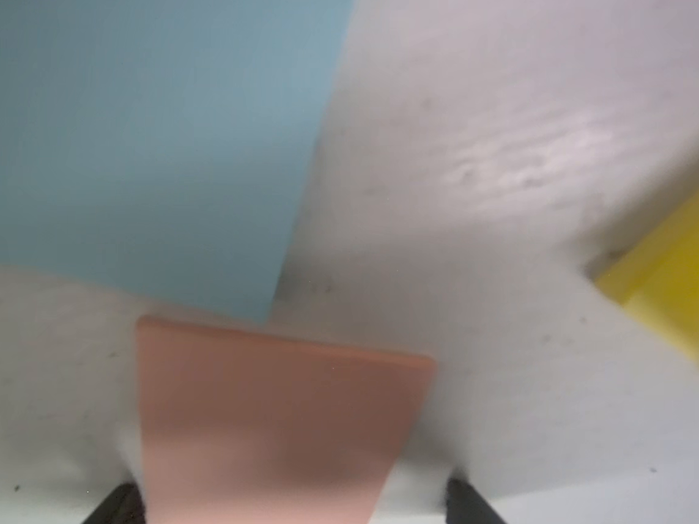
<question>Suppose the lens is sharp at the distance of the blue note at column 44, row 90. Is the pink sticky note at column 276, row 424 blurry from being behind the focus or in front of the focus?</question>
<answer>behind the focus</answer>
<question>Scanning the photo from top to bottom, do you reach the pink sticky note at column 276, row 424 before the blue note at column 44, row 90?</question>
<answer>no</answer>
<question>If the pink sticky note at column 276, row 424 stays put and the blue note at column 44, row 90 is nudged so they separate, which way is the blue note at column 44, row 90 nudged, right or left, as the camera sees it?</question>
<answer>left</answer>
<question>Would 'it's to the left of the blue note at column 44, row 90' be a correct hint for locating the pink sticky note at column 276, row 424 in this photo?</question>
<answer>no</answer>
